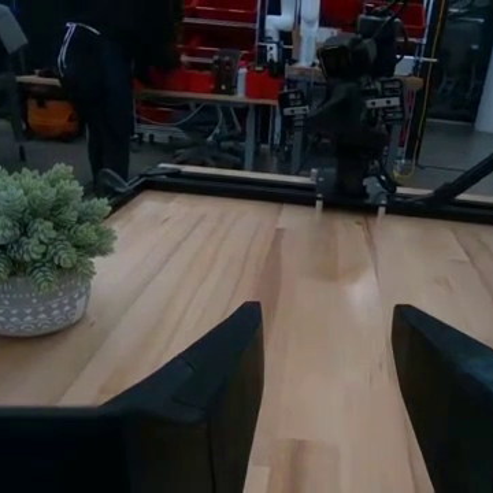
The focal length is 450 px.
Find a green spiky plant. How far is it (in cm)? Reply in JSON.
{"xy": [7, 226], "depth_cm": 32.5}
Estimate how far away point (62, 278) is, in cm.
36.3
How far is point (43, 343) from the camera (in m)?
0.383
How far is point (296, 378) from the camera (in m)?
0.372
